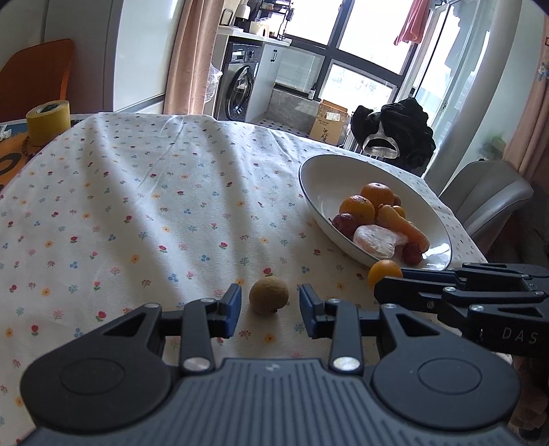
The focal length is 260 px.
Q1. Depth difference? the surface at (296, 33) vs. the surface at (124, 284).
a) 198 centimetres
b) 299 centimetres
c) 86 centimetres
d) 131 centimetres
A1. a

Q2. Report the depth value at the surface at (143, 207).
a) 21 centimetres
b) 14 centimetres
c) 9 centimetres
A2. a

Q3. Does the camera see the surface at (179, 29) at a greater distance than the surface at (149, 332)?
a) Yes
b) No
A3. a

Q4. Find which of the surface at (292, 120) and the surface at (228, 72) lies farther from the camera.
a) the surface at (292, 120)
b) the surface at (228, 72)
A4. a

